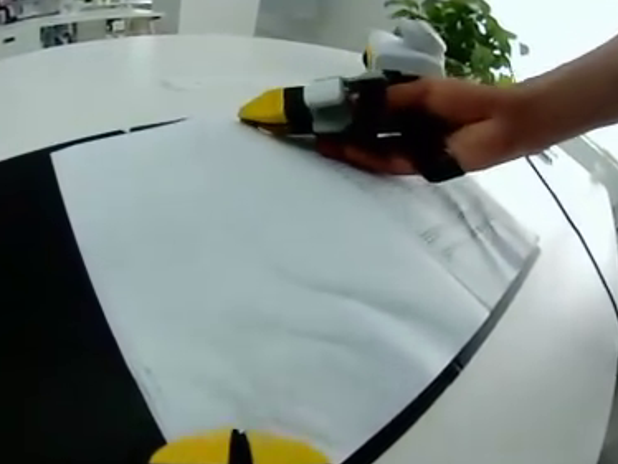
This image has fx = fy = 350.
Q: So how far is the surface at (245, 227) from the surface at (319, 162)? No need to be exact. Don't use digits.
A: One hundred thirteen millimetres
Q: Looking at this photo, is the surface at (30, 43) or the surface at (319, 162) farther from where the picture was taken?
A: The surface at (30, 43)
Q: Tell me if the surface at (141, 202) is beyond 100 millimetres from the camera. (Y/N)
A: Y
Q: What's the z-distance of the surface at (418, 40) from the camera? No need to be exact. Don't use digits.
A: Two hundred sixty-four millimetres
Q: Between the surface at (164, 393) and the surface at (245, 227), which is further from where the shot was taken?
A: The surface at (245, 227)
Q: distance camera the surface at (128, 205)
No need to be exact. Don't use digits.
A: One hundred ninety-five millimetres
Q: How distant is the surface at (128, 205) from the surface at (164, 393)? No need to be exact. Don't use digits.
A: One hundred twenty-eight millimetres
